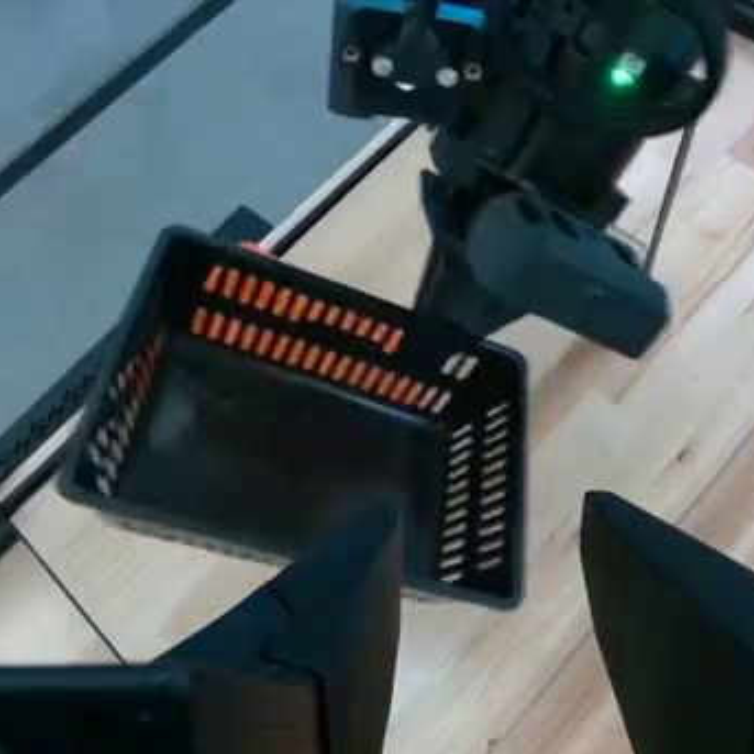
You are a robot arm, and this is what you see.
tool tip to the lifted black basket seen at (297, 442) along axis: 18.0 cm
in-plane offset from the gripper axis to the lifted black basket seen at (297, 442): 6.4 cm to the left / 6.3 cm down
